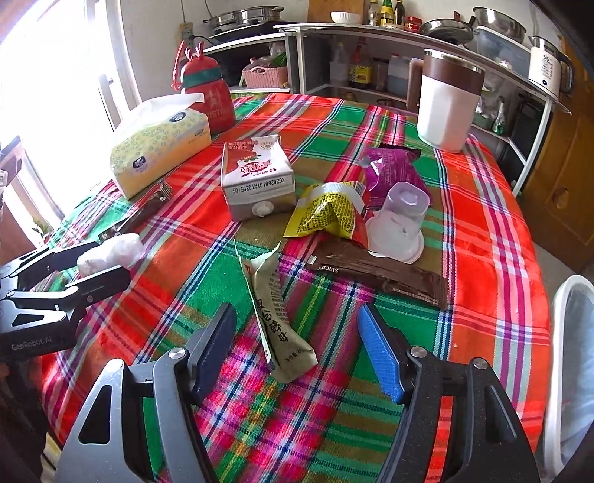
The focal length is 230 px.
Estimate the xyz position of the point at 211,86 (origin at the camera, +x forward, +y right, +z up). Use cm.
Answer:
(24.7, -11.8, 23.1)

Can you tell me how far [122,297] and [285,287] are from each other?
12.6 centimetres

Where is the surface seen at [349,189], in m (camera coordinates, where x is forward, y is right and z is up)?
(0.144, 0.036, 0.040)

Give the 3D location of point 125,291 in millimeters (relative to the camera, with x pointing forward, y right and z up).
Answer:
(138, -130, -31)

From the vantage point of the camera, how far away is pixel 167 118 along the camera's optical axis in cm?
21.7

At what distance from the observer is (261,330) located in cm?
10.2

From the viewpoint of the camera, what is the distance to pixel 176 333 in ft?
0.391

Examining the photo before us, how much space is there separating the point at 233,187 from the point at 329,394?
13.5cm

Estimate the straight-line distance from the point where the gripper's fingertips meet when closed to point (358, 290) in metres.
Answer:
0.038

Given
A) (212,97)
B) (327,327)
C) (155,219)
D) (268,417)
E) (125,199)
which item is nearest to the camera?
(268,417)

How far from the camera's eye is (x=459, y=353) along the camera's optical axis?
0.320 ft

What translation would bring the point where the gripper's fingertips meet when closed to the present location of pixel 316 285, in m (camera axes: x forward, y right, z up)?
(0.005, 0.011, 0.016)

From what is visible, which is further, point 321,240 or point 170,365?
point 321,240

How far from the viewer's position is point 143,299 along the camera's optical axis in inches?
5.25

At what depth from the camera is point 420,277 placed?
12.5cm

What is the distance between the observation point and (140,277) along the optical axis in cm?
14.5

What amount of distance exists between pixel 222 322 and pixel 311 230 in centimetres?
8.3

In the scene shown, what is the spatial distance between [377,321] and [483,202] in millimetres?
192

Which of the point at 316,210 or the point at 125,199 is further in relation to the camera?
the point at 125,199

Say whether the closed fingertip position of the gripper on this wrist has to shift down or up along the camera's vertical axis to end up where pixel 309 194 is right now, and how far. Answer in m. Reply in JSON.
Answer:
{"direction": "up", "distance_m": 0.076}

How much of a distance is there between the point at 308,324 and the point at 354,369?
0.116 feet

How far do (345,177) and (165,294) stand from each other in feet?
0.580

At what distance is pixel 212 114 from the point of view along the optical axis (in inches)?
10.56

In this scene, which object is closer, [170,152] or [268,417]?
[268,417]

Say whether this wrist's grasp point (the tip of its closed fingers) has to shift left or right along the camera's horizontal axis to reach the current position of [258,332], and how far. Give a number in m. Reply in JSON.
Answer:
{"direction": "left", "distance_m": 0.021}

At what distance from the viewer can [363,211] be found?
0.508 feet

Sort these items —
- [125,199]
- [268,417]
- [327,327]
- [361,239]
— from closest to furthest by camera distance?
1. [268,417]
2. [327,327]
3. [361,239]
4. [125,199]
